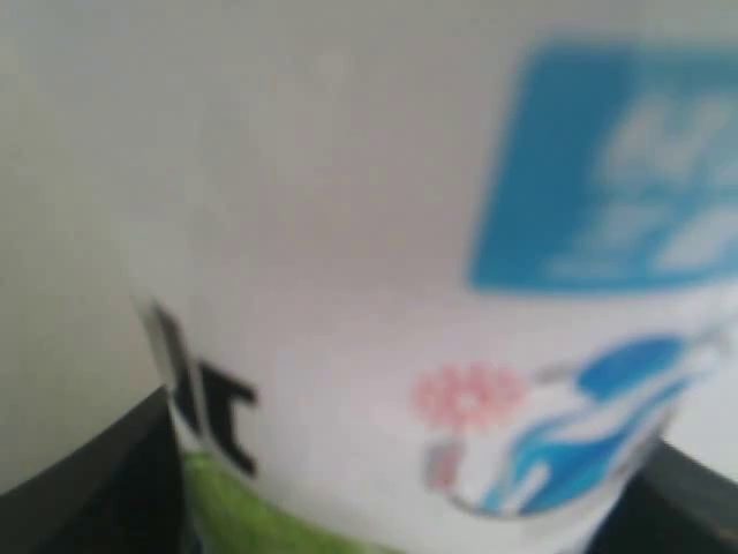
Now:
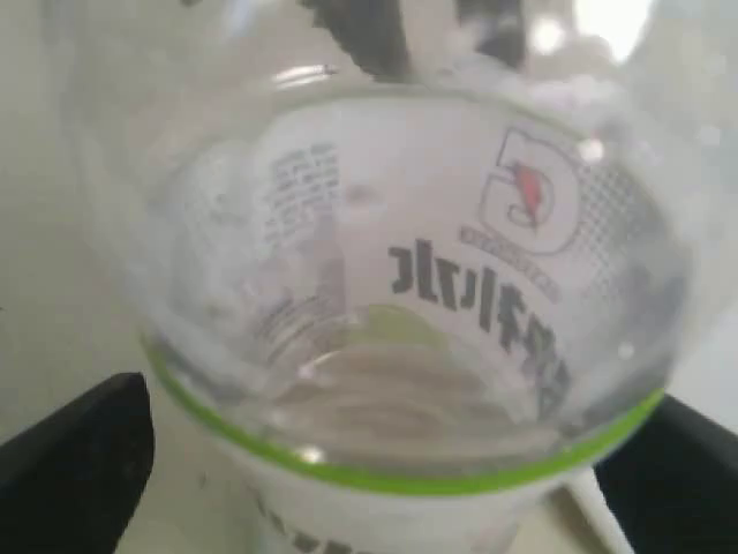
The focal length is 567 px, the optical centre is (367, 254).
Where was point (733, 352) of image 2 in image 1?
out of view
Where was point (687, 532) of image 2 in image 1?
on the gripper
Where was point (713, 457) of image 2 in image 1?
on the gripper
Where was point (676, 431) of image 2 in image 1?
on the gripper
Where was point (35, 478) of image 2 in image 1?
on the gripper
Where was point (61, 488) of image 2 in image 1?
on the gripper
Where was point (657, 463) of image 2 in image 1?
on the gripper
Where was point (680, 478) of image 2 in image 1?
on the gripper
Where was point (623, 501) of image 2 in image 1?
on the gripper
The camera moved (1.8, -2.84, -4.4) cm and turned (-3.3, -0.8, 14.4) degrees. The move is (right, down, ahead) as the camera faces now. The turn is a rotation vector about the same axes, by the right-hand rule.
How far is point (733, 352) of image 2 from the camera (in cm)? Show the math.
Same point in image 1: out of view, so can't triangulate
Depth by eye ~ 22.4 cm
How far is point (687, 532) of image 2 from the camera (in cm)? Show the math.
Same point in image 1: it moves with the camera, so can't triangulate
Depth by eye ~ 7.8 cm
